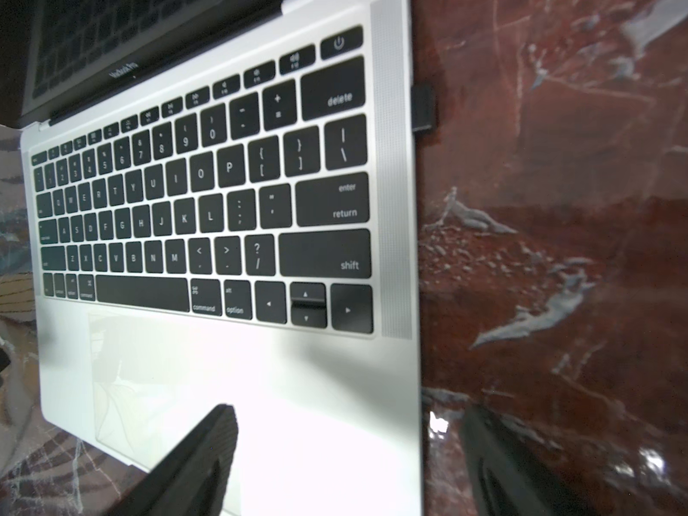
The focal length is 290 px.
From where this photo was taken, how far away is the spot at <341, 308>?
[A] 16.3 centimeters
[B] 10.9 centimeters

[B] 10.9 centimeters

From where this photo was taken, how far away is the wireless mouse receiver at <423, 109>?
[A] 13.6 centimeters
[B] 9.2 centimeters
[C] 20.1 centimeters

[B] 9.2 centimeters

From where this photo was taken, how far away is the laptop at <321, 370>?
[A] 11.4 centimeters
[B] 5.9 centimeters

[A] 11.4 centimeters

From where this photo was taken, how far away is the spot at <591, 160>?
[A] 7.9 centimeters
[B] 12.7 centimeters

[A] 7.9 centimeters

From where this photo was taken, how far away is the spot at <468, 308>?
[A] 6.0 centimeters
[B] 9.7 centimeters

[B] 9.7 centimeters

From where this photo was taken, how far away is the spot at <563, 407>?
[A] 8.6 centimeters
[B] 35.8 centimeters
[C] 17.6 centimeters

[A] 8.6 centimeters

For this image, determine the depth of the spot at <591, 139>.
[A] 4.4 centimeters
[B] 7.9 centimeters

[B] 7.9 centimeters

